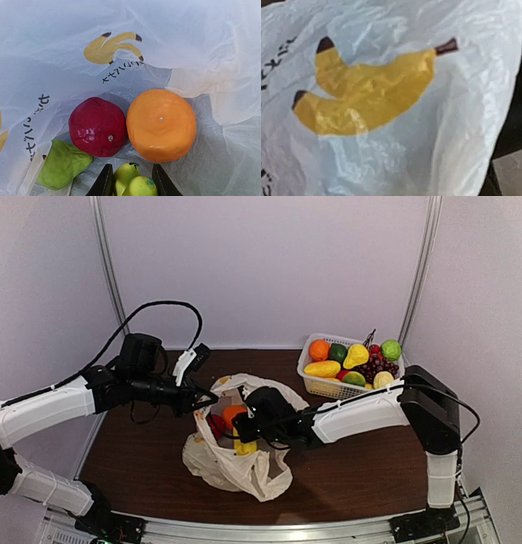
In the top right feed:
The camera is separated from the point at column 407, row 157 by 9.6 cm.
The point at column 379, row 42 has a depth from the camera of 11.0 cm.
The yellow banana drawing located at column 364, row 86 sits 10.4 cm from the camera.
